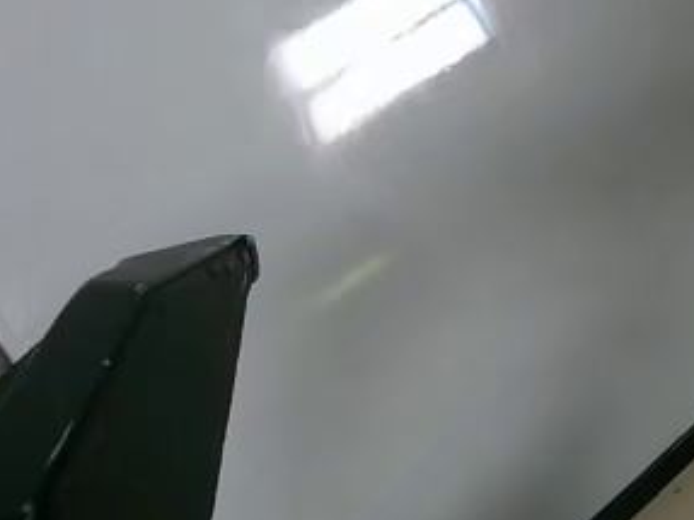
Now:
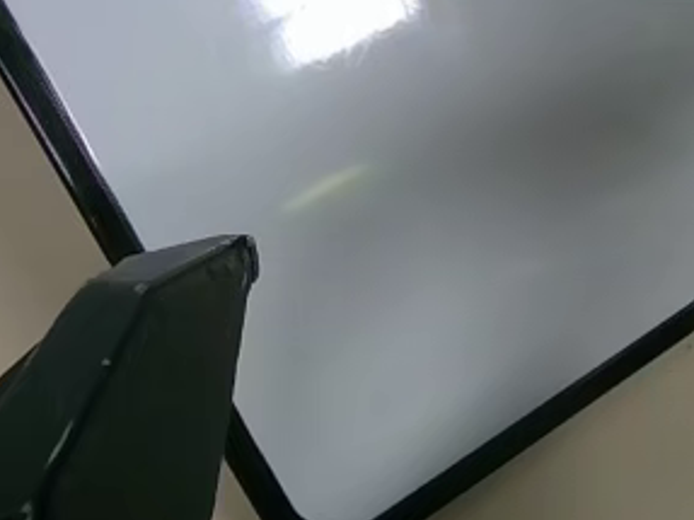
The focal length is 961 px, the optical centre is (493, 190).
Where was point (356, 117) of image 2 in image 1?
[300, 316]
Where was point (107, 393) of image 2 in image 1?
on the gripper
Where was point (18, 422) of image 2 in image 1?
on the gripper
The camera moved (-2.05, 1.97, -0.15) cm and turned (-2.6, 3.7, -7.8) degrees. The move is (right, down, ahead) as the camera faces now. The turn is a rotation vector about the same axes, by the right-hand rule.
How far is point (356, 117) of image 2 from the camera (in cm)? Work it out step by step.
In image 1: (300, 316)
Lens distortion: small
Without the rotation = (300, 316) rotated by (2.6, -3.7, 7.8) degrees = (223, 242)
Parallax in x = 223 − 356 = -133 px
Pixels from centre = 223 − 493 = -270 px
Depth = (focal length × move right − pixels from centre × move ahead) ÷ parallax = (961 × (-2.05) − (-270) × (-0.15)) ÷ (-133) = (-1970.05 − 40.5) ÷ (-133) = -2010.55 ÷ (-133) = 15.1 cm
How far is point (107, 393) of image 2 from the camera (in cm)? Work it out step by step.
In image 1: it moves with the camera, so can't triangulate
Estimated depth ≈ 6.7 cm
